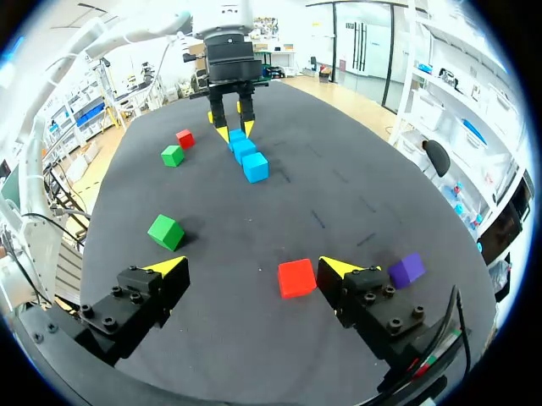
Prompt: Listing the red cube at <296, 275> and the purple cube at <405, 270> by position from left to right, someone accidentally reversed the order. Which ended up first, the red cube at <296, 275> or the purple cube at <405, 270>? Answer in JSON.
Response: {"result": "the purple cube"}

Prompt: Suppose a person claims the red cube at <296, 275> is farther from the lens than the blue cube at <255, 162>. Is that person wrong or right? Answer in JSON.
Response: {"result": "wrong"}

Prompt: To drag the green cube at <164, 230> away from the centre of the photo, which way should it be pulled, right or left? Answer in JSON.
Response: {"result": "left"}

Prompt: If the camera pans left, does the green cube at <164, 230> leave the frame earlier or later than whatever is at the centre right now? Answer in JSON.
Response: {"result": "later"}

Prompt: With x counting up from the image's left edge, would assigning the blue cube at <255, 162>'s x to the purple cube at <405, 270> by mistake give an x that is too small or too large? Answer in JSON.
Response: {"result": "too small"}

